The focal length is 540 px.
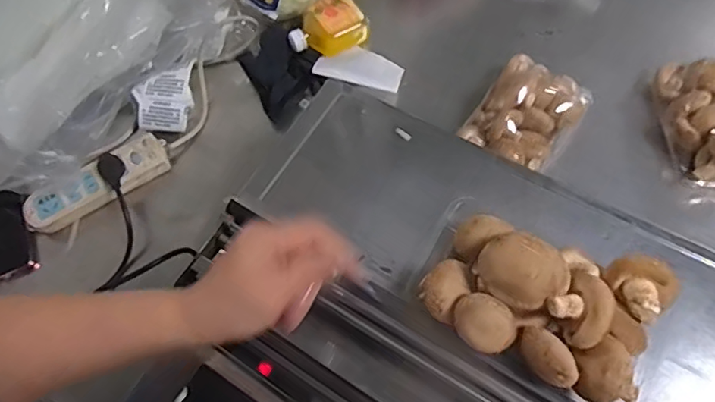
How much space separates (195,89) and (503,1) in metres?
0.483

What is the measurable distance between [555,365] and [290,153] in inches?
11.50

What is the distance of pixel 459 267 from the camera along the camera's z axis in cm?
43.1

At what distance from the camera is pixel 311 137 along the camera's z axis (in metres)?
0.533

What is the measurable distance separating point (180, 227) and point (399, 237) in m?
0.348

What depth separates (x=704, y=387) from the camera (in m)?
0.433

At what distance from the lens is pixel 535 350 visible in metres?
0.395

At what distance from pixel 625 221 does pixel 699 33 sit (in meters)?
0.469

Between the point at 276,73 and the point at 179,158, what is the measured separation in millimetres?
182

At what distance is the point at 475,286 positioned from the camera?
0.426m

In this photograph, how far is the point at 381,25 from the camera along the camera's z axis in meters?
0.940

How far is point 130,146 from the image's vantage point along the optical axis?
69.0 centimetres

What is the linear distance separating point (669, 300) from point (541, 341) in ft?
0.330

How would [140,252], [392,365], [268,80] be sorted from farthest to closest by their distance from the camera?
[268,80] > [140,252] > [392,365]

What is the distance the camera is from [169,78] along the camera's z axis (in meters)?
0.705

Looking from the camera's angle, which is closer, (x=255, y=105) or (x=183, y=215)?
(x=183, y=215)

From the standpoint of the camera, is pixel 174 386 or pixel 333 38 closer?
pixel 174 386

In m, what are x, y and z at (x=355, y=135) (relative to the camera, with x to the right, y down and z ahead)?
(-0.002, -0.065, 0.534)

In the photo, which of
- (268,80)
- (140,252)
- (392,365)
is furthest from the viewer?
(268,80)

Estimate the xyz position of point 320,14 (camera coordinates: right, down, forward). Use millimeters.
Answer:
(-55, -270, 769)

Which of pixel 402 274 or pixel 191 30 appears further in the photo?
pixel 191 30

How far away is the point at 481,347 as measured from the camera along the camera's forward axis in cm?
40.1

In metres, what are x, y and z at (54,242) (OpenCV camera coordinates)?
(-0.398, 0.054, 0.676)
